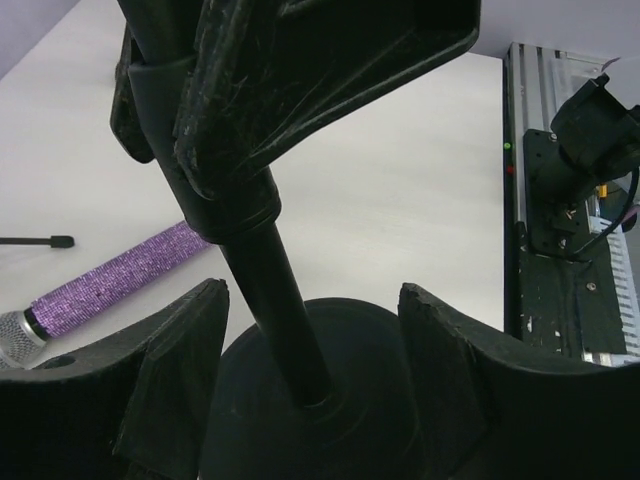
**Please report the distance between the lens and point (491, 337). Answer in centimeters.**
The depth is 9.0 centimeters.

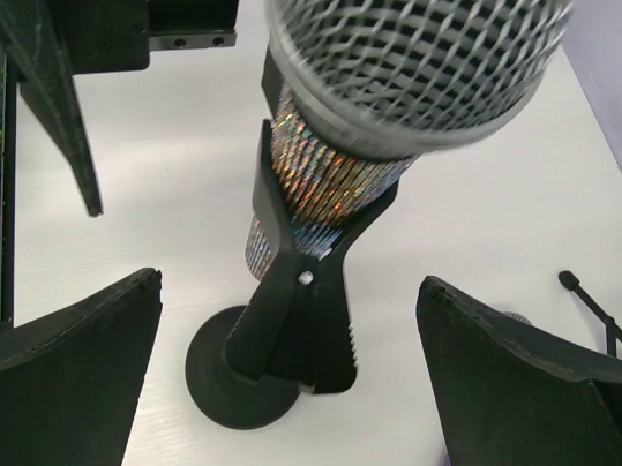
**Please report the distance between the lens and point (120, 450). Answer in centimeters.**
The depth is 11.6 centimeters.

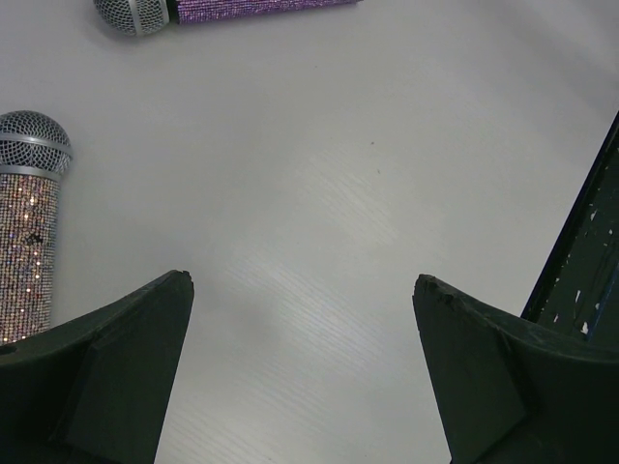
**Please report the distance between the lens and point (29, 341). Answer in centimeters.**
The depth is 8.0 centimeters.

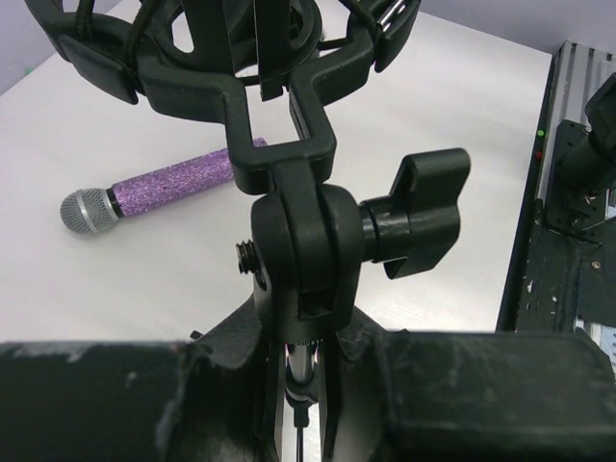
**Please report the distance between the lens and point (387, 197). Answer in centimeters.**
The depth is 7.8 centimeters.

